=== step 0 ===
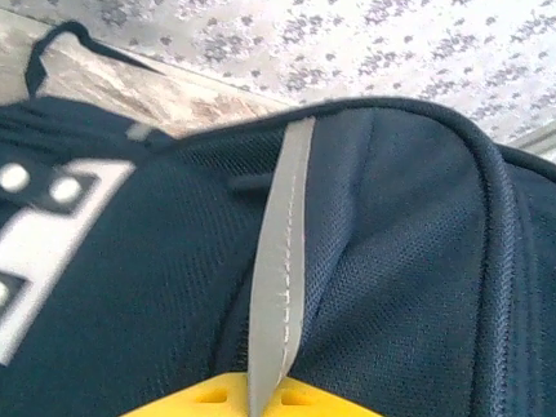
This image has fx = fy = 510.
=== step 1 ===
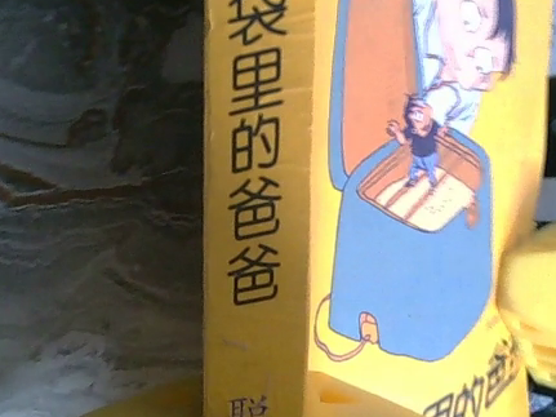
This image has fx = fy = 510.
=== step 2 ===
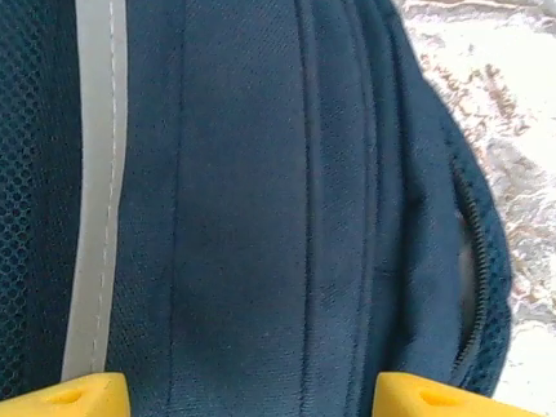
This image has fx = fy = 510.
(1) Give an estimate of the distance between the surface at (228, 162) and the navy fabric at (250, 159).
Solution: 0.5 centimeters
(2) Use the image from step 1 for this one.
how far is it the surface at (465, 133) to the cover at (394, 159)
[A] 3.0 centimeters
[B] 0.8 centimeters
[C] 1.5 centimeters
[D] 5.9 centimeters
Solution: A
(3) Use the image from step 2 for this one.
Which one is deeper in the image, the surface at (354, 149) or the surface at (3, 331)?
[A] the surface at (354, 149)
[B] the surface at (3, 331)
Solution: A
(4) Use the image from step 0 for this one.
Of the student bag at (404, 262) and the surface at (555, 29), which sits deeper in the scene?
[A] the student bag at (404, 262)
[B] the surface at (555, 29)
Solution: B
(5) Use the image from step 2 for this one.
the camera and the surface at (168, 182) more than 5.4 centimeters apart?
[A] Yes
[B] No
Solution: A
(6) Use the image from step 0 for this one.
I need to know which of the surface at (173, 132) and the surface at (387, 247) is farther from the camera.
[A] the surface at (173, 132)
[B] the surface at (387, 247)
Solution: A
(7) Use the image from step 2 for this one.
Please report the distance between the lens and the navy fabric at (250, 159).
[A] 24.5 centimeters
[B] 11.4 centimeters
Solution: B
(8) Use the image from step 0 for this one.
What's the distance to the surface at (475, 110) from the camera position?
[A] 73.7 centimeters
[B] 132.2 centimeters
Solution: A
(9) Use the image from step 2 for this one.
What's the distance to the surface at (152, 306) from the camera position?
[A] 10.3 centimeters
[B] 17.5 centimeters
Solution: A
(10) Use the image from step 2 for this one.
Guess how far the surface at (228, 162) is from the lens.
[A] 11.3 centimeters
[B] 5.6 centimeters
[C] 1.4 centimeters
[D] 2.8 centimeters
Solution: A
